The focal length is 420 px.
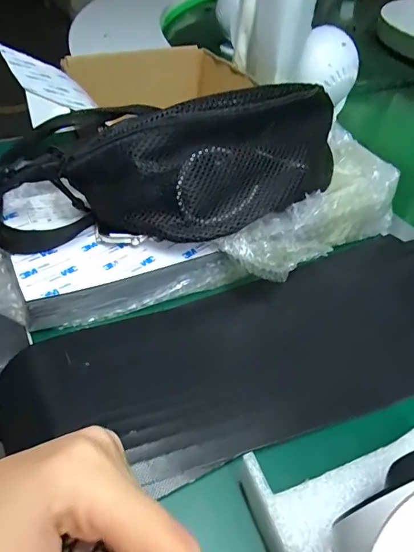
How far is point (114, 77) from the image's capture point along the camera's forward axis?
0.592m

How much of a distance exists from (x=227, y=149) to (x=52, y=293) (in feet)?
0.546

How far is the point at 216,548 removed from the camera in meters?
0.231

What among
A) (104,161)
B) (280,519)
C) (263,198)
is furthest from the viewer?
(263,198)

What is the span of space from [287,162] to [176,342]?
0.169 metres

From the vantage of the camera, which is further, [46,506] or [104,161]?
[104,161]

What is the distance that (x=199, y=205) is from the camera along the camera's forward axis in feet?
1.041

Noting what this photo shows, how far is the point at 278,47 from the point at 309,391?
396 millimetres

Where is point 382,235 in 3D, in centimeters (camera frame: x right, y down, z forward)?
(18.1, -4.2, 43.4)

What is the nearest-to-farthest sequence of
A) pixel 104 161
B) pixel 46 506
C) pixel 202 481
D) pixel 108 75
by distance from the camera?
pixel 46 506 < pixel 202 481 < pixel 104 161 < pixel 108 75

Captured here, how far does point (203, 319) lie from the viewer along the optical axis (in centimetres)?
33.4

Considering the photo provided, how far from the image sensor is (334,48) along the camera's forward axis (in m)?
0.558

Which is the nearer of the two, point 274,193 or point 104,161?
point 104,161

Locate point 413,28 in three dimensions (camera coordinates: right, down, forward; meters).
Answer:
(0.579, -0.693, 1.181)

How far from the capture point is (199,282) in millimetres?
347

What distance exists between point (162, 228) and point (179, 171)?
0.146 feet

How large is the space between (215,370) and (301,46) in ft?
1.364

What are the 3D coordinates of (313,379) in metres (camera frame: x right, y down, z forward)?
(0.085, 0.082, 0.335)

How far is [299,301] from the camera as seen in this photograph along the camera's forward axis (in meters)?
0.354

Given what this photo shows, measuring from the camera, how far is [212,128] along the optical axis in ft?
1.018

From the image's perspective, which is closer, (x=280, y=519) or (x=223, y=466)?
(x=280, y=519)

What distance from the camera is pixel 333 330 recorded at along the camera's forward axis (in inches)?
13.70

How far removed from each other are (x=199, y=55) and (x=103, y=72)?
0.460 ft
